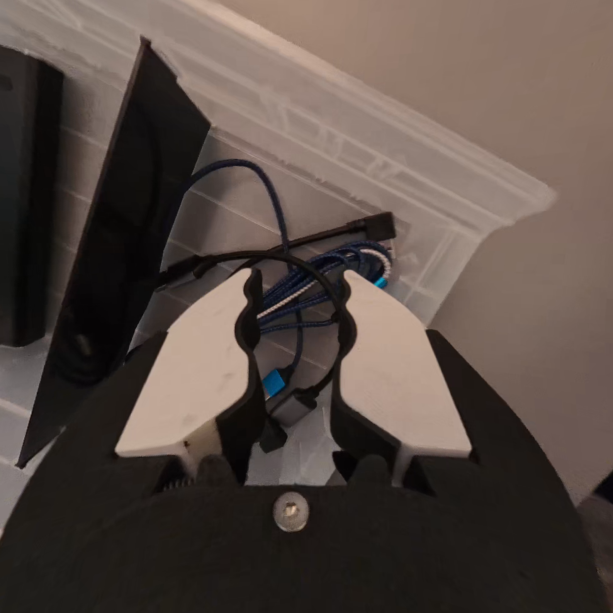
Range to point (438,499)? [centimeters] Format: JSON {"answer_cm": 5.7}
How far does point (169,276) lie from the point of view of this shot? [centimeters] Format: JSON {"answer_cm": 18.9}
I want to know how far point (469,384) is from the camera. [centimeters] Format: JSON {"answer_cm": 7.8}
